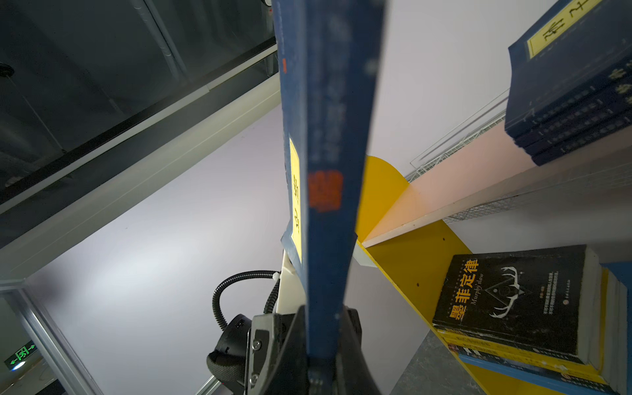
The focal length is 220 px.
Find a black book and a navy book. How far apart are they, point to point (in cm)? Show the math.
Black book: pixel (516, 299), depth ≈ 32.4 cm
Navy book: pixel (571, 55), depth ≈ 15.3 cm
Difference in the image plane ≈ 26.4 cm
Depth difference = 32.4 − 15.3 = 17.1 cm
Straight-line distance = √(difference in the image plane² + depth difference²) = √(26.4² + 17.1²) = 31.5 cm
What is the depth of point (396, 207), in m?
0.45
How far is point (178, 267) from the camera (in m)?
0.69
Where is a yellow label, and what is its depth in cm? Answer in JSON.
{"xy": [551, 35], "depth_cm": 18.8}
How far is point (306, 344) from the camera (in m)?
0.07
